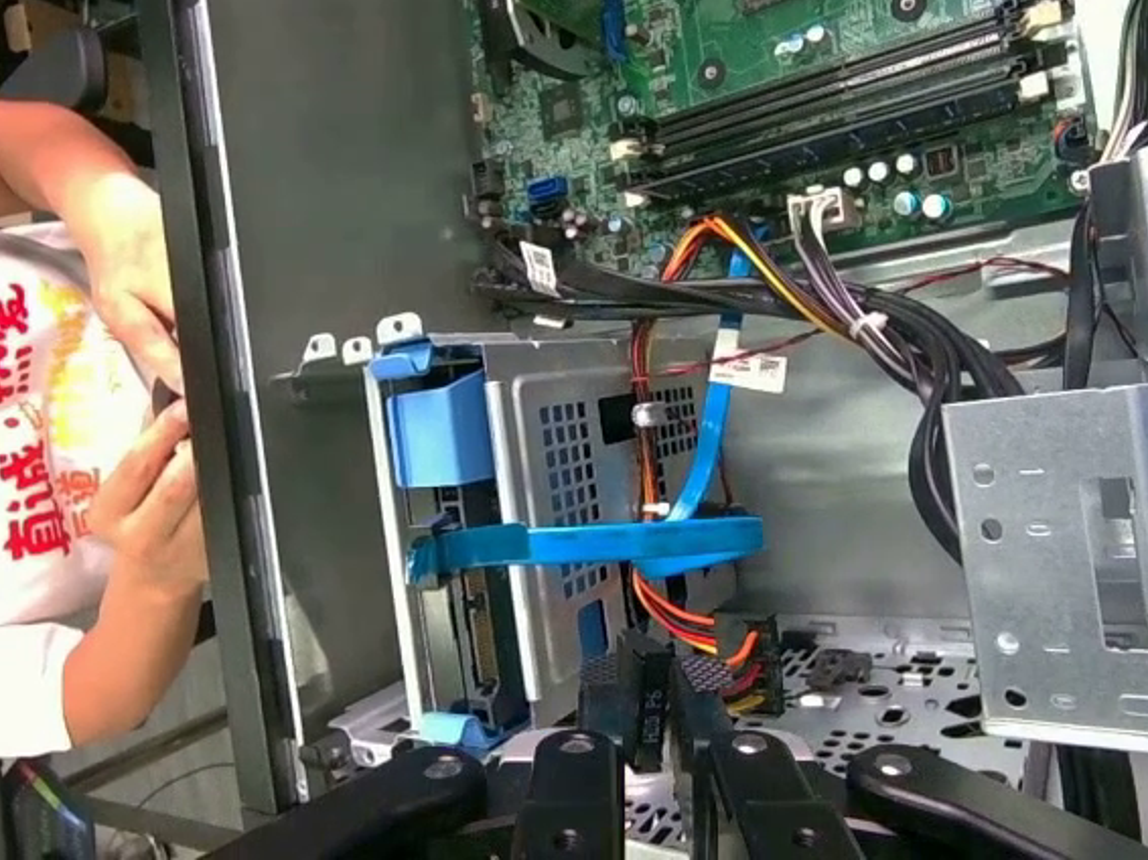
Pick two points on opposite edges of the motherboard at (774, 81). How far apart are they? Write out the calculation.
Real span ≈ 25.2 cm
Opposite edges: (473, 81), (1084, 81)
Span in pixels = 1084 - 473 = 611 px
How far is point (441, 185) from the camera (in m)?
0.353
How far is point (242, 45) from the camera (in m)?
0.259
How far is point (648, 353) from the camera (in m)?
0.284
